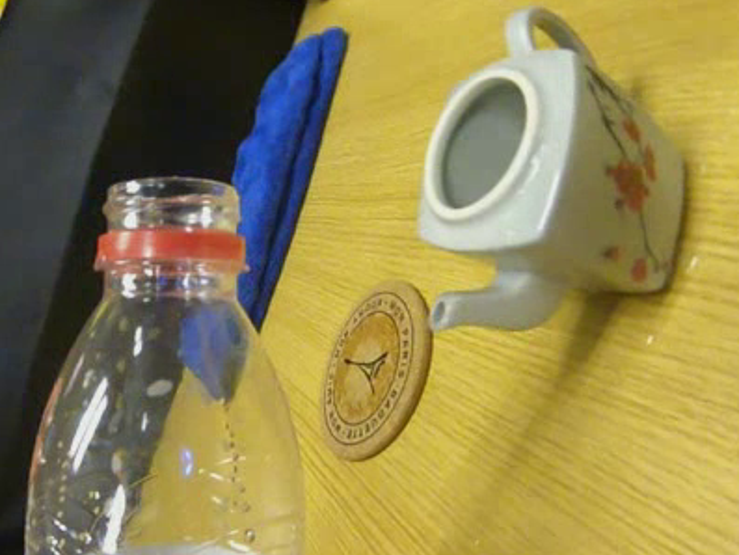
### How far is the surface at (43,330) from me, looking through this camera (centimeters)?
55.3

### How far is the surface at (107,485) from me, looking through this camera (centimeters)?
8.6

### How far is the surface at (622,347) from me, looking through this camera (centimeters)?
14.7

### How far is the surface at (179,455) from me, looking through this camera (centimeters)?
9.0

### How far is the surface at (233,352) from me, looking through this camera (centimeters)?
10.0

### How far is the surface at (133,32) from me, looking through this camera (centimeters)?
53.5

